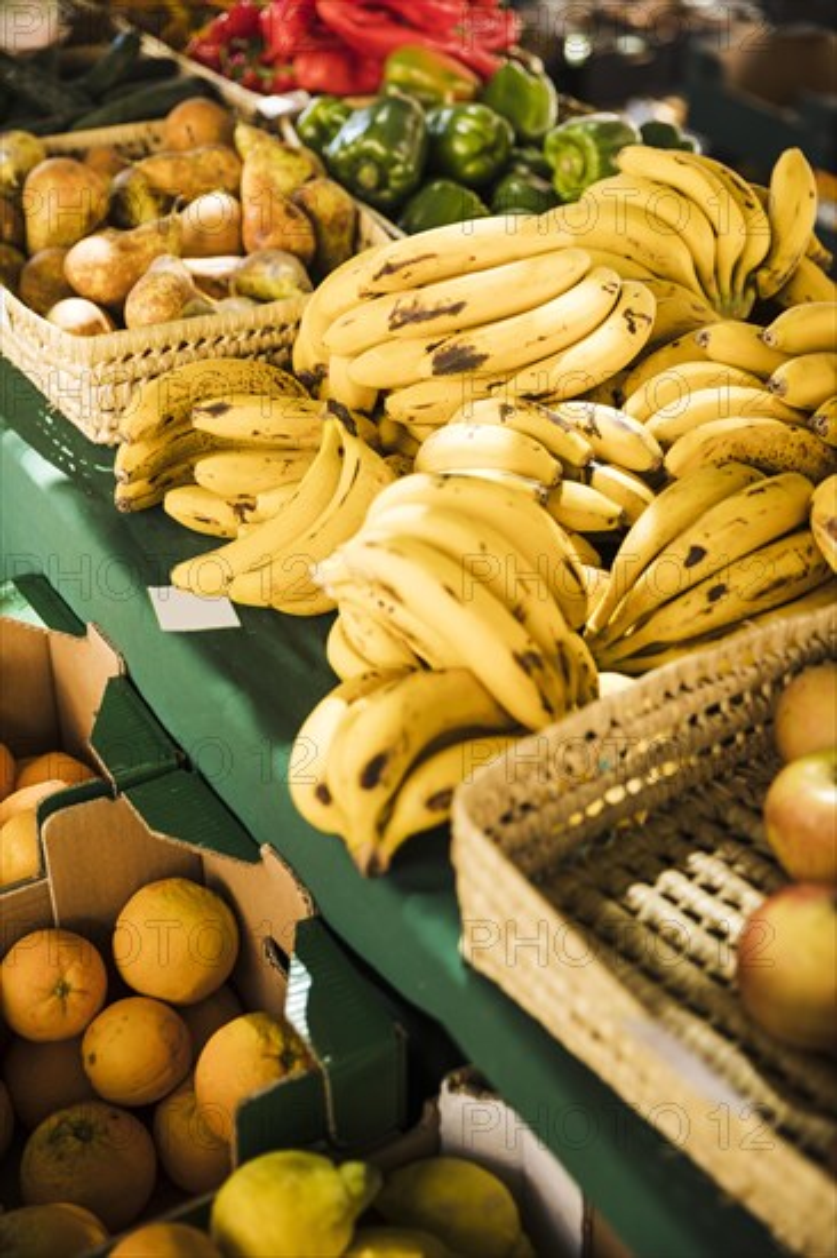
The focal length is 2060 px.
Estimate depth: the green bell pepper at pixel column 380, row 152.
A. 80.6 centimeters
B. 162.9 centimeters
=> B
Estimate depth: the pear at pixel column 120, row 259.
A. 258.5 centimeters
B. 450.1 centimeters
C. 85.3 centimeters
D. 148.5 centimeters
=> D
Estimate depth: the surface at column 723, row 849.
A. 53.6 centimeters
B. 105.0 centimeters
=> B
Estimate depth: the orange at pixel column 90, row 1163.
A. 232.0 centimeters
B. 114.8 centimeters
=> B
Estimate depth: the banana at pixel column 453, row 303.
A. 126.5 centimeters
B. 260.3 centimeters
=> A
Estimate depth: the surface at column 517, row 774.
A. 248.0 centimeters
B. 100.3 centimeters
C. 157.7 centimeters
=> B
